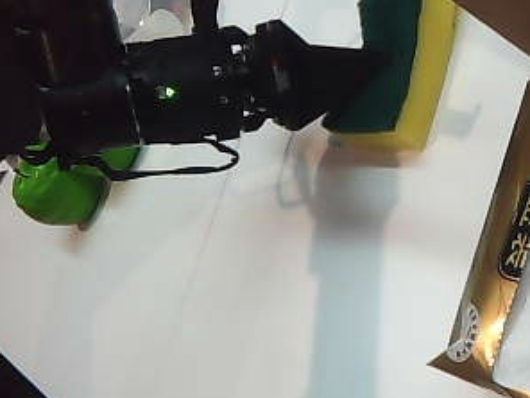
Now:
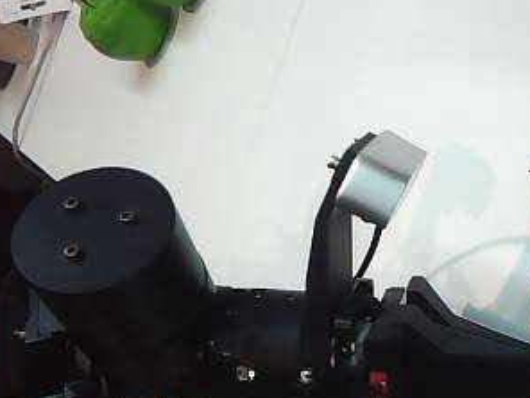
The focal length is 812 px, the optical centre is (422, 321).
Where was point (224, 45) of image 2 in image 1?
[153, 215]
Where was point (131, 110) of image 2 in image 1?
[62, 272]
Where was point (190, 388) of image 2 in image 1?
moved
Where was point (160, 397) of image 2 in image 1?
moved
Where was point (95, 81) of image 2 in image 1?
[28, 242]
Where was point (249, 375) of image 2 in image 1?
moved
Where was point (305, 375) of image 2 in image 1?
moved
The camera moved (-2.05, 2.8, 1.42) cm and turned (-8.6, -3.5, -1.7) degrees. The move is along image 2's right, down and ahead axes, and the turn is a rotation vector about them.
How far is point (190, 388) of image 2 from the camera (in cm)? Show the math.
Match in image 1: it moved, so can't triangulate
Depth by eye ~ 35.1 cm
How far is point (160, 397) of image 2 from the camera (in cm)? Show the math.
Match in image 1: it moved, so can't triangulate
Depth by eye ~ 35.5 cm
